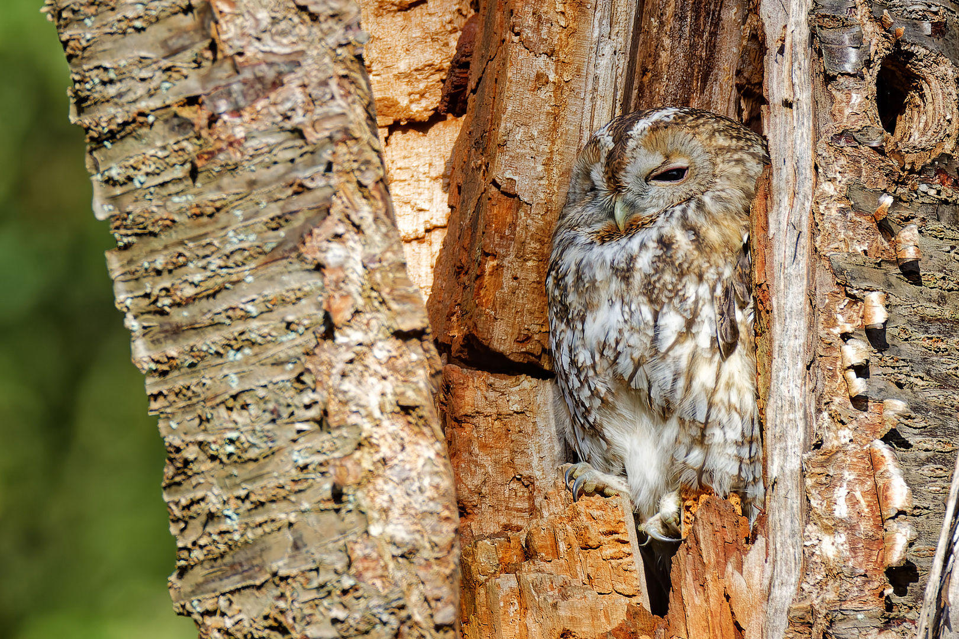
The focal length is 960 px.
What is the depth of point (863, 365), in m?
0.601
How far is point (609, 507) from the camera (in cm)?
63.7
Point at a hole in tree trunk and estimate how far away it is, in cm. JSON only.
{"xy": [893, 91], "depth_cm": 68.1}
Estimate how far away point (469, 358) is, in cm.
71.9
